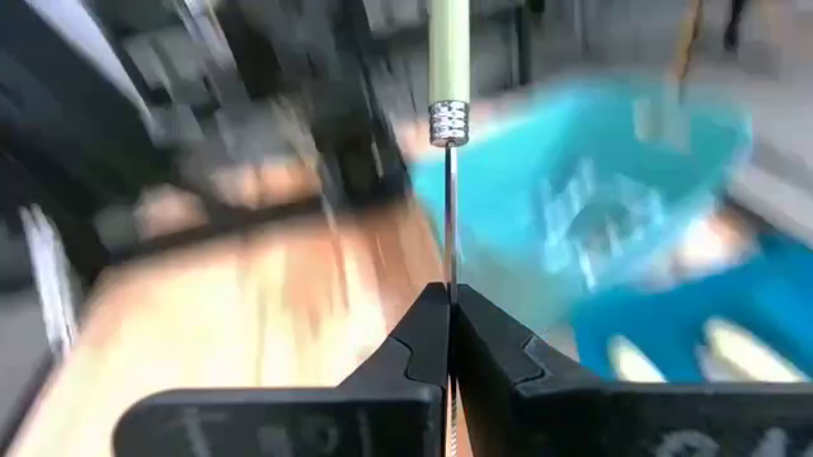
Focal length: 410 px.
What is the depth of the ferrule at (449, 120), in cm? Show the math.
Real size ≈ 1.0 cm
Endpoints: (449, 100), (449, 146)
Apparent size = 146 − 100 = 46 px
Depth = focal length × real size / apparent size = 410 × 1.0 / 46 = 8.9 cm
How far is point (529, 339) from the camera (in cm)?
7.3
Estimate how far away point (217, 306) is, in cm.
46.4
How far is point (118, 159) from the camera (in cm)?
45.2
